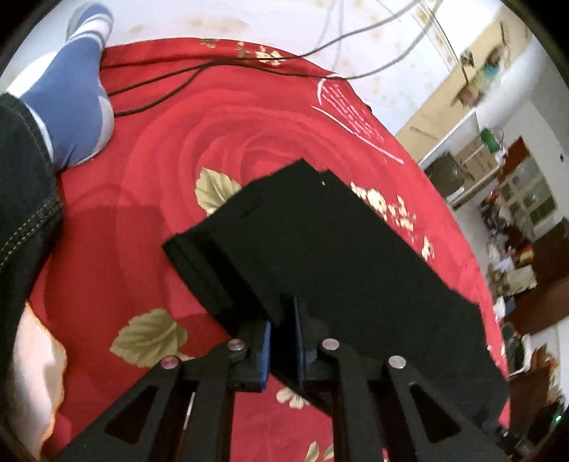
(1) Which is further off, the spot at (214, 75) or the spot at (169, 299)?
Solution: The farther one is the spot at (214, 75).
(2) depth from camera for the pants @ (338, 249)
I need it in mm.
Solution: It's roughly 163 mm from the lens.
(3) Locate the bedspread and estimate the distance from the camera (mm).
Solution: (160, 160), 140 mm
